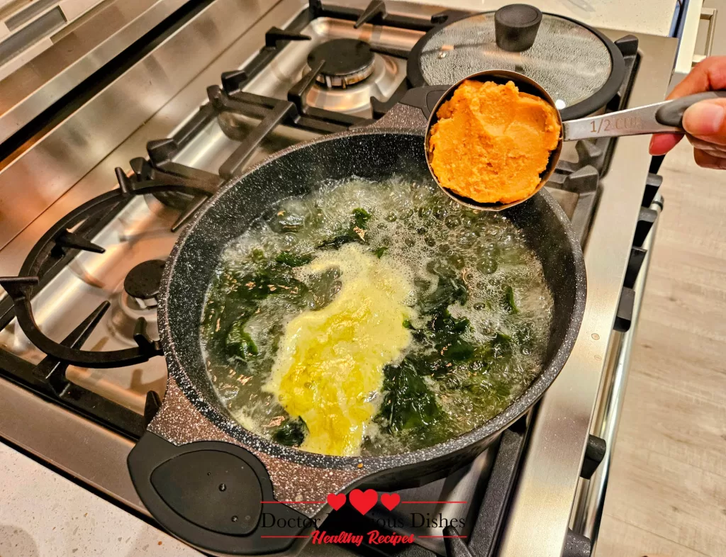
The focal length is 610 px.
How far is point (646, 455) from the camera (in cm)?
77.8
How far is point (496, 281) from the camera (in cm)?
49.3
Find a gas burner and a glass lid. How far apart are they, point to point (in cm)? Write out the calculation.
Gas burner: at (342, 62), depth ≈ 65.4 cm
Glass lid: at (539, 62), depth ≈ 58.2 cm
Difference across the image ≈ 19.1 cm
Depth difference = 65.4 − 58.2 = 7.2 cm
Straight-line distance = √(difference across the image² + depth difference²) = √(19.1² + 7.2²) = 20.4 cm
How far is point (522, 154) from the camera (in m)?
0.44
